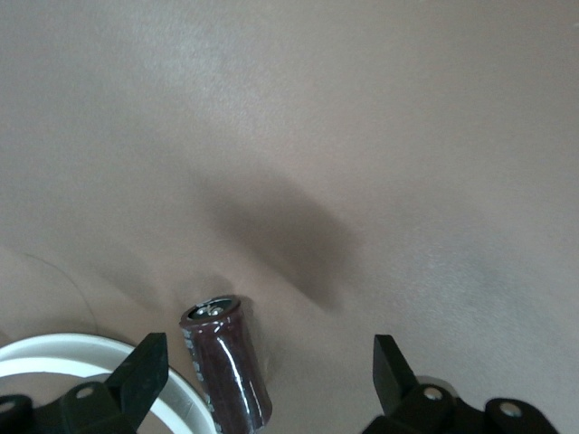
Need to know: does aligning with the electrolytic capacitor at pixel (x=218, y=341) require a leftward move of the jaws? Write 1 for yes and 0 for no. 1
